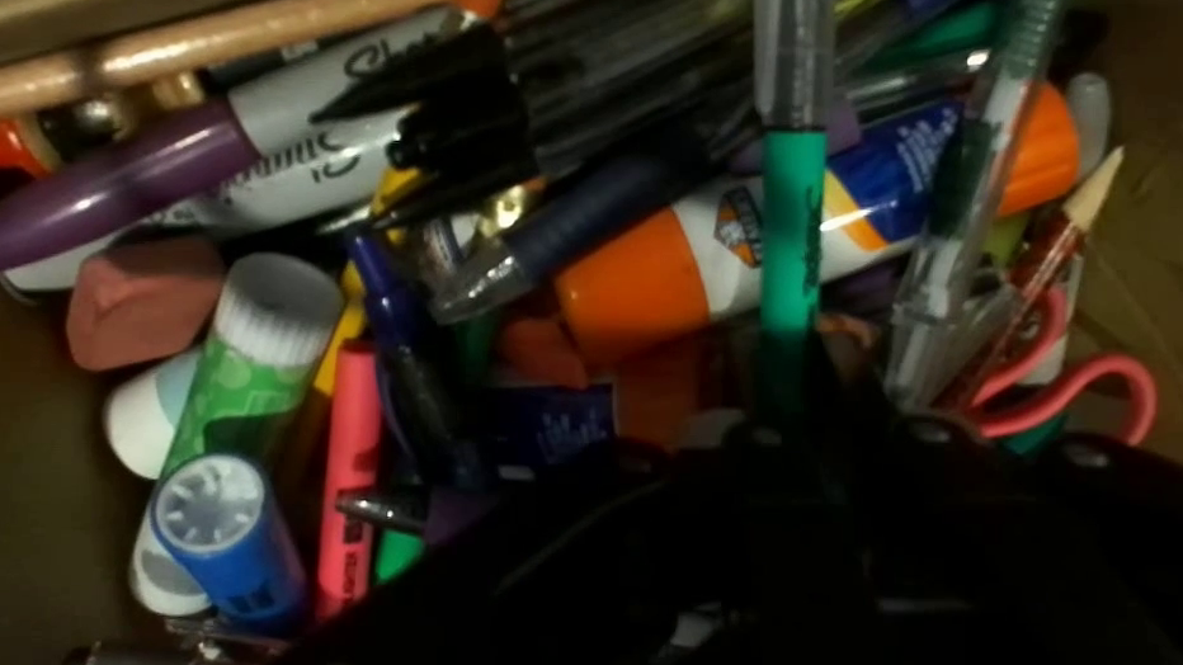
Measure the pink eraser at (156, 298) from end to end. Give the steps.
Actual size ≈ 2.9 cm
Edges: (67, 317), (221, 286)
Size in the image = √((221 - 67)² + (317 - 286)²) = 157 px
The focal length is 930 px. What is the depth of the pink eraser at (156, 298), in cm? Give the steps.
Depth = focal length · actual size / size in the image = 930 · 2.9 / 157 = 17.2 cm
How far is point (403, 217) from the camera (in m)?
0.162
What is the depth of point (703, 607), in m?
0.128
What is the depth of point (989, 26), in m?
0.175
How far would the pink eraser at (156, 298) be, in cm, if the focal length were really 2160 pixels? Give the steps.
Depth = focal length · actual size / size in the image = 2160 · 2.9 / 157 = 39.9 cm
